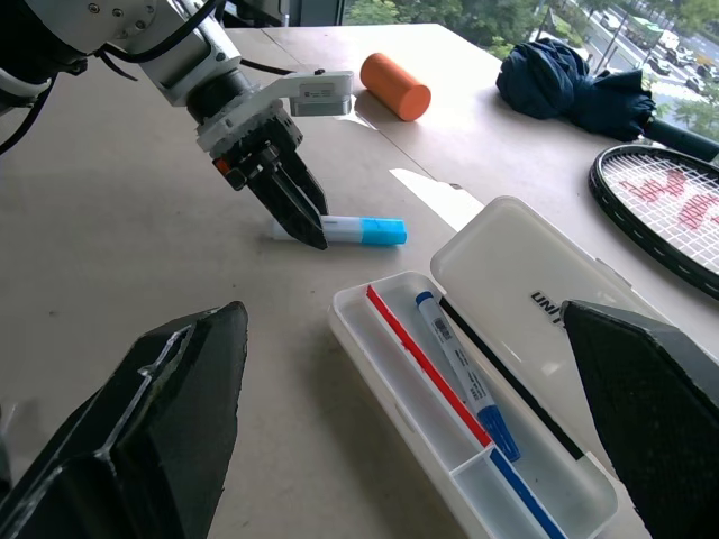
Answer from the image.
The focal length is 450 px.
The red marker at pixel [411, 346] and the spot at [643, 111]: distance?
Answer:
Roughly 53.3 centimeters
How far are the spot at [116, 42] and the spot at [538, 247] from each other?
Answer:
Roughly 29.8 centimeters
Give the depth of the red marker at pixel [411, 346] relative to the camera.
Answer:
Roughly 28.9 centimeters
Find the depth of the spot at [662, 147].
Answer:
Roughly 61.4 centimeters
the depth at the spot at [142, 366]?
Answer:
Roughly 6.8 centimeters
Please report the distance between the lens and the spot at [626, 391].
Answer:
Roughly 7.7 centimeters
